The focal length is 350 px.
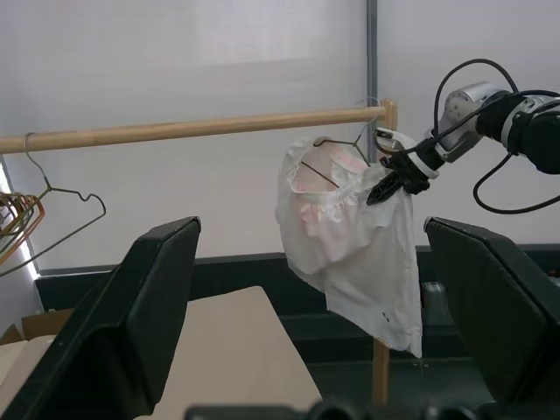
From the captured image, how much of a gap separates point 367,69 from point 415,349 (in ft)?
2.836

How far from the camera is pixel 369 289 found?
2.095 feet

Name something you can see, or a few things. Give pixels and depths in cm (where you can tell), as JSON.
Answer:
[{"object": "thin dark wire hanger", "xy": [359, 143]}, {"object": "white shorts", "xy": [350, 237], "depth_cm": 60.7}, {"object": "wooden rail", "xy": [174, 129], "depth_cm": 61.0}]

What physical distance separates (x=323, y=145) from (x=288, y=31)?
23.31 inches

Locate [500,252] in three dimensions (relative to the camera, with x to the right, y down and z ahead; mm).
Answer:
(50, 10, 77)

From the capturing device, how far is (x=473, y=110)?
0.443m

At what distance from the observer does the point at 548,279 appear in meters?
0.069

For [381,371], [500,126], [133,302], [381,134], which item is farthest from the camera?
[381,371]

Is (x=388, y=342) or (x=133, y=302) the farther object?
(x=388, y=342)

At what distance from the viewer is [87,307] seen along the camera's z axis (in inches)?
2.63

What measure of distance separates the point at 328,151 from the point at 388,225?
7.07 inches

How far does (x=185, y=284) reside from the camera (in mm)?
95

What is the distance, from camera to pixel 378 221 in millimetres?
577

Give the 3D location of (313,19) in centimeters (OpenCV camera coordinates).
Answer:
(10.8, -58.1, 105.2)

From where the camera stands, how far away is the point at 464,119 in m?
0.449

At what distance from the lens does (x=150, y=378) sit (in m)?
0.073

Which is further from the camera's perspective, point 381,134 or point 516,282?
point 381,134

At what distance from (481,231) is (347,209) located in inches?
20.48
